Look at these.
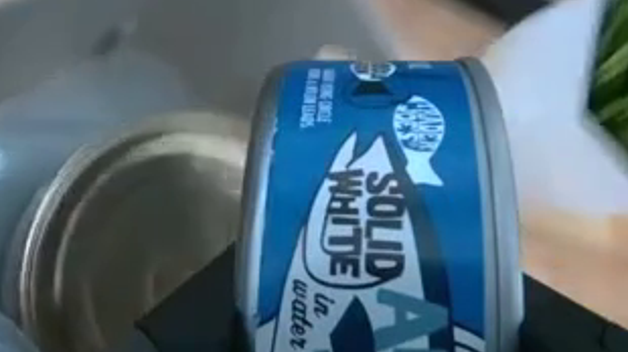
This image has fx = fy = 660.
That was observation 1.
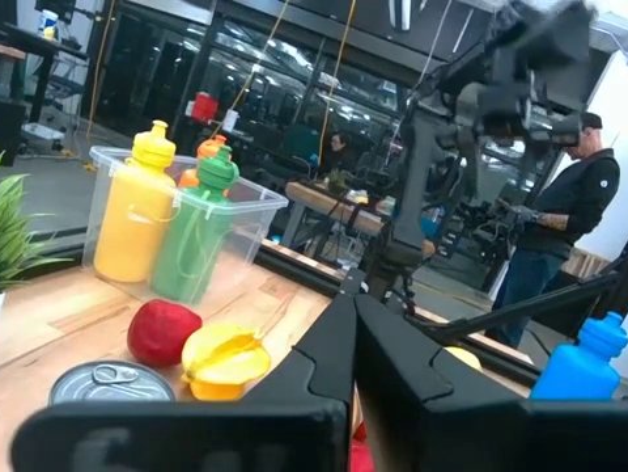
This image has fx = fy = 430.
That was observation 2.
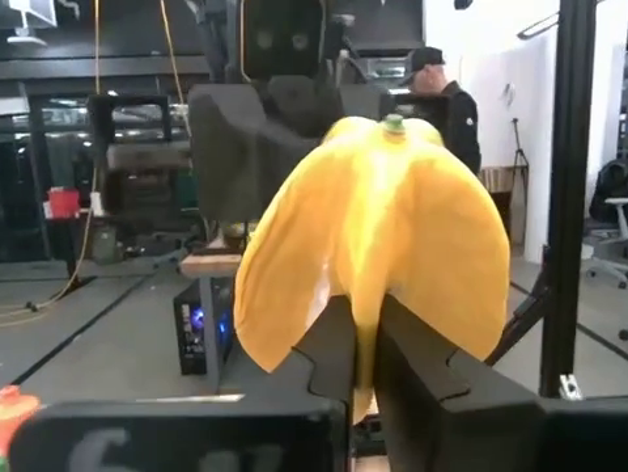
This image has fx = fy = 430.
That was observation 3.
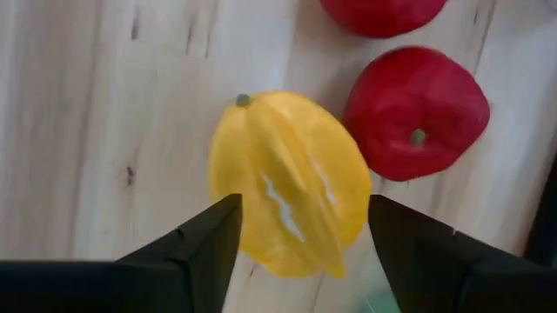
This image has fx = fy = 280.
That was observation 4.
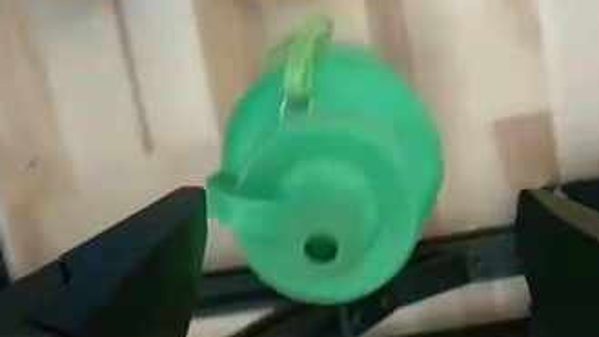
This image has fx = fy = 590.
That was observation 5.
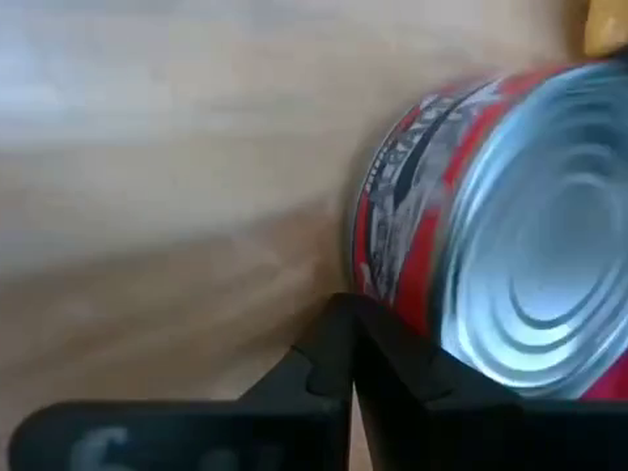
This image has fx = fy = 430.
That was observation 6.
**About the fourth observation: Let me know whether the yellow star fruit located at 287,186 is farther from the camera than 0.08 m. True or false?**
true

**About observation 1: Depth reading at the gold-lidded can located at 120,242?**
0.165 m

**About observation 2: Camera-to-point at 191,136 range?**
4.543 m

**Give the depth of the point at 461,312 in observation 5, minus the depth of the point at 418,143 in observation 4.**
0.209 m

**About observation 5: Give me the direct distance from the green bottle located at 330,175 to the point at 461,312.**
0.231 m

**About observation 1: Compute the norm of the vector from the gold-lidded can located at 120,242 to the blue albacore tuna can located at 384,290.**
0.106 m

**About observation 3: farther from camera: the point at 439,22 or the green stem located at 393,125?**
the point at 439,22

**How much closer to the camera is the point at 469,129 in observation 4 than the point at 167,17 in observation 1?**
0.075 m

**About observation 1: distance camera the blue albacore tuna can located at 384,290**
0.076 m

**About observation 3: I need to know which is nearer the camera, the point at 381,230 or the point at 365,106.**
the point at 381,230

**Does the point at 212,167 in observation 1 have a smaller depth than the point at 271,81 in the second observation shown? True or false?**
true

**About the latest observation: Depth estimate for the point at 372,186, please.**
0.106 m

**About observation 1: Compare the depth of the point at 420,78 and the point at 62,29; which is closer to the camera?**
the point at 420,78

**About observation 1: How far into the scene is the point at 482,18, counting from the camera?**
0.316 m

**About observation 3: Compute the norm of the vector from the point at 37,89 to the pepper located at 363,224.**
5.385 m

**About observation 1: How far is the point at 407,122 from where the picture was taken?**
0.087 m

